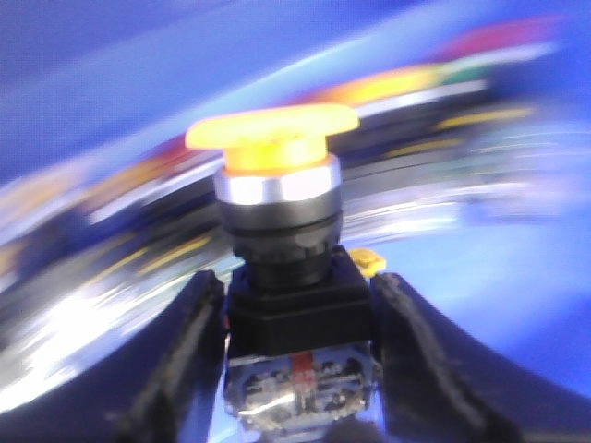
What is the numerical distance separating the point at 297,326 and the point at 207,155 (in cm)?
15.6

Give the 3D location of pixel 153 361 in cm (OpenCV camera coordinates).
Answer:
(-2.3, 2.6, 7.4)

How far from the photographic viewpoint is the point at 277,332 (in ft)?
0.33

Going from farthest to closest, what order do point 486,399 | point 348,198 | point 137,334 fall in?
point 348,198 → point 137,334 → point 486,399

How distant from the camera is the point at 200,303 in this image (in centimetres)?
9.7

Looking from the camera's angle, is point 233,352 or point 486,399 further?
point 233,352

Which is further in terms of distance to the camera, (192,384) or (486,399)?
(192,384)

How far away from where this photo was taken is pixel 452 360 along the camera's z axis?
2.94 inches

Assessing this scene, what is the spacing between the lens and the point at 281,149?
0.09 metres

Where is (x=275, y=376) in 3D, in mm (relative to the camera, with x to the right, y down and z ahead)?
(-5, 40, 104)

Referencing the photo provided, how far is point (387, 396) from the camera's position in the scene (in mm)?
100

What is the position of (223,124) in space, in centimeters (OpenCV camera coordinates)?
(-1.5, -1.5, 9.0)

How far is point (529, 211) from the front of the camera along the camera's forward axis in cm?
25.4

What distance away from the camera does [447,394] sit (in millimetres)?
71

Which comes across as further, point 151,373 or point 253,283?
point 253,283

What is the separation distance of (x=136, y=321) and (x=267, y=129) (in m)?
0.17

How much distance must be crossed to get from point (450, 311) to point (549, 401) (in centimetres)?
20.6

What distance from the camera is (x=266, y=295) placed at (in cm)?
10.1

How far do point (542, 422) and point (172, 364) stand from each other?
55 millimetres

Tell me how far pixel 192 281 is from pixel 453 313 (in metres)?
0.20

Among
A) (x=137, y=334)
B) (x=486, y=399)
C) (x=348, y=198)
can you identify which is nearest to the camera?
(x=486, y=399)

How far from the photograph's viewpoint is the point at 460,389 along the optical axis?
69mm

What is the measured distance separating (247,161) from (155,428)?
0.169ft
